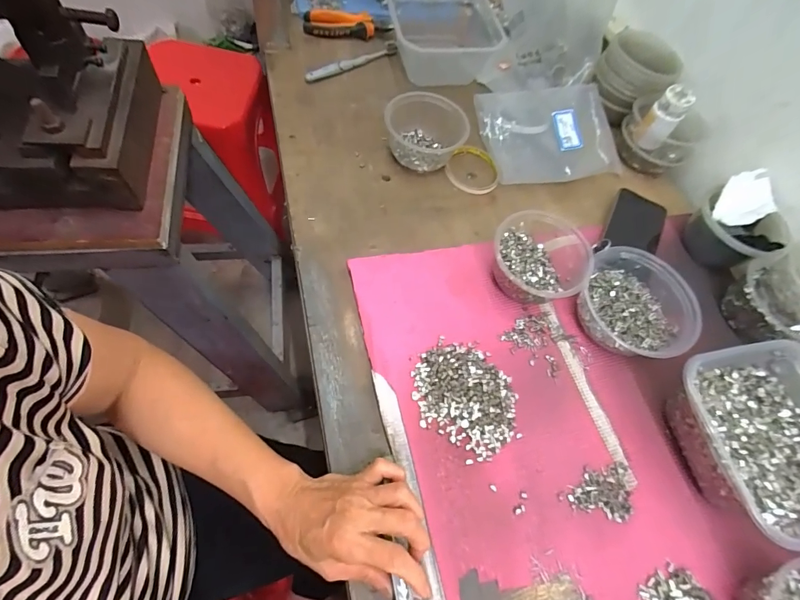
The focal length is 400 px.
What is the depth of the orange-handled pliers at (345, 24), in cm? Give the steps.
Edge pixels: (303, 21), (378, 29)
Actual span across the view: about 13.1 cm
Span in the image = sqrt((378 - 303)^2 + (29 - 21)^2) = 75 px
Distance = focal length * actual span / span in the image = 400 * 13.1 / 75 = 69.9 cm
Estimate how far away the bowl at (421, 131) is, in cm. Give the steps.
Edge pixels: (385, 127), (470, 127)
Actual span across the view: about 12.0 cm
Span in the image = 470 - 385 = 85 px
Distance = focal length * actual span / span in the image = 400 * 12.0 / 85 = 56.5 cm
